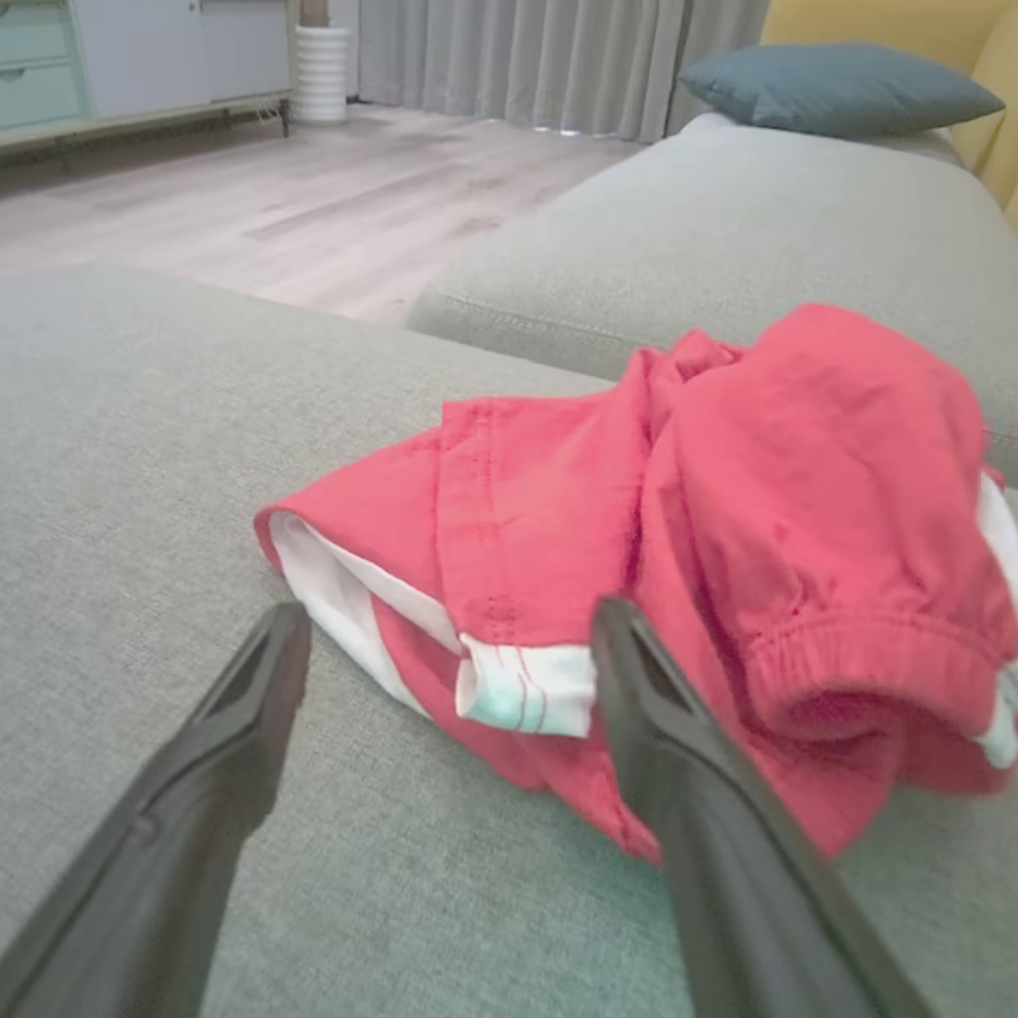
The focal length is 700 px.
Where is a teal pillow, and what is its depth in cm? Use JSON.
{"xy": [850, 89], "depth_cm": 124.8}
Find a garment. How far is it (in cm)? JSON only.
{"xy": [755, 489], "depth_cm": 16.6}
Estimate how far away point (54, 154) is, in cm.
235.9
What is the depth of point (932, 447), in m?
0.148
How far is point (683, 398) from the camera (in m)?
0.192
